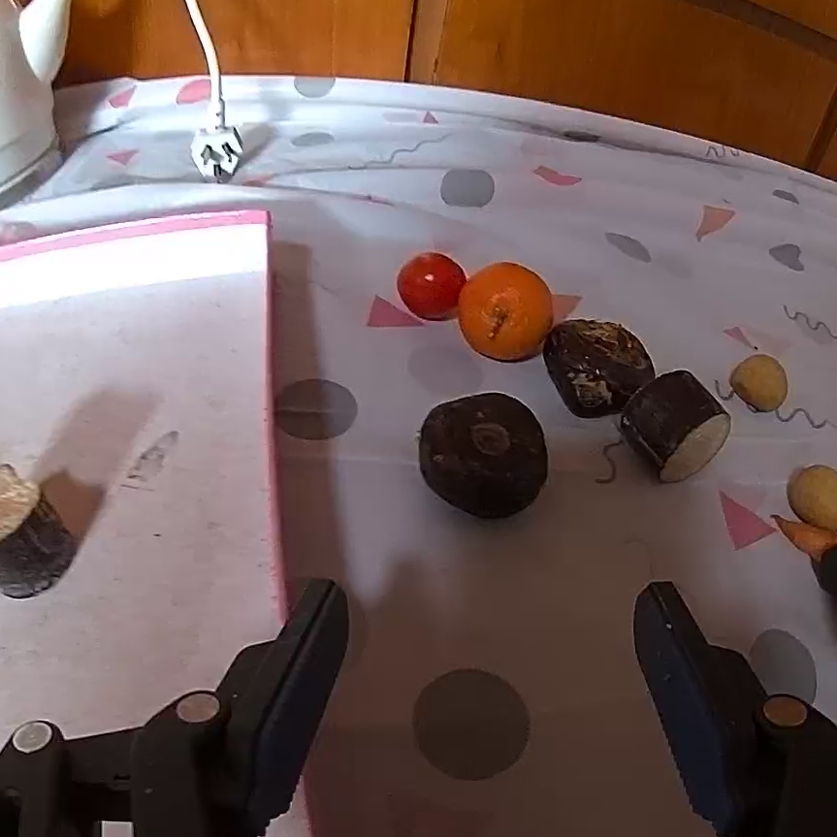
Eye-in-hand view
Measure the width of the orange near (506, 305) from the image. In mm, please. 38
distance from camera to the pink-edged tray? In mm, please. 202
